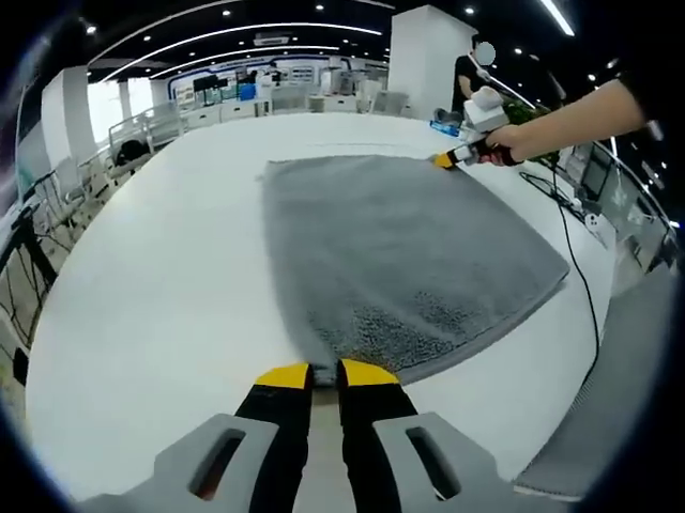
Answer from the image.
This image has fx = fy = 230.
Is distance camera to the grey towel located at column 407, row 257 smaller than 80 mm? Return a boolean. false
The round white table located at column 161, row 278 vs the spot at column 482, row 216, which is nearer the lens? the round white table located at column 161, row 278
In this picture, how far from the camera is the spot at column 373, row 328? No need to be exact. roughly 14 cm
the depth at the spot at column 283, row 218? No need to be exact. roughly 23 cm
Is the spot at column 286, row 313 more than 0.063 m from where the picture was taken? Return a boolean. true
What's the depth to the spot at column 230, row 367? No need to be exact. roughly 12 cm
